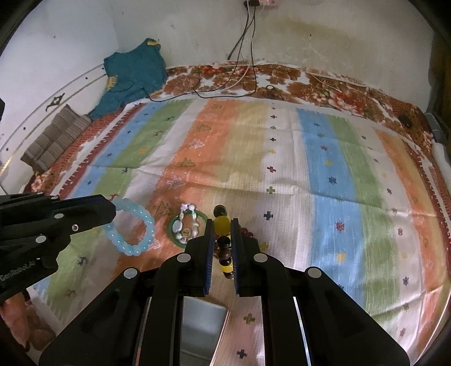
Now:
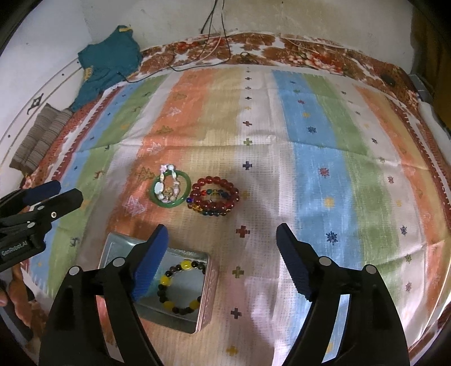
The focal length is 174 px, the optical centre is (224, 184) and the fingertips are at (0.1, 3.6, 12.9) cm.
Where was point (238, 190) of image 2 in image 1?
[257, 241]
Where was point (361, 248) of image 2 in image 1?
[364, 300]
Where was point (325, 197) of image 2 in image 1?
[338, 252]
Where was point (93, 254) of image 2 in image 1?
[101, 281]
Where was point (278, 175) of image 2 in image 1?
[297, 228]
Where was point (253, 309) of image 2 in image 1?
[259, 352]
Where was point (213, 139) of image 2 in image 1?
[237, 182]
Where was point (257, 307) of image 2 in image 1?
[262, 350]
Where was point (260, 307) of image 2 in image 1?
[265, 351]
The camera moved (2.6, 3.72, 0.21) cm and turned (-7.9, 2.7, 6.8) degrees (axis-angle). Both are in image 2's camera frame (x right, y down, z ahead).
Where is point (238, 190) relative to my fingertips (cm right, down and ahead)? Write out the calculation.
In image 1: (257, 241)
Lens distortion: too large to triangulate
Depth ≈ 26.7 cm
Right of the camera ≈ 2.0 cm
Down from the camera ≈ 1.0 cm
Offset = (right, down, depth) − fingertips = (2.0, 1.0, 26.7) − (0.1, 3.6, 12.9) = (1.9, -2.6, 13.8) cm
Between the fingers? no
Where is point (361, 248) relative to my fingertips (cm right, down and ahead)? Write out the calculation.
In image 1: (364, 300)
Lens distortion: too large to triangulate
Depth ≈ 19.5 cm
Right of the camera ≈ 21.4 cm
Down from the camera ≈ 10.2 cm
Offset = (right, down, depth) − fingertips = (21.4, 10.2, 19.5) − (0.1, 3.6, 12.9) = (21.3, 6.6, 6.6) cm
Between the fingers? no
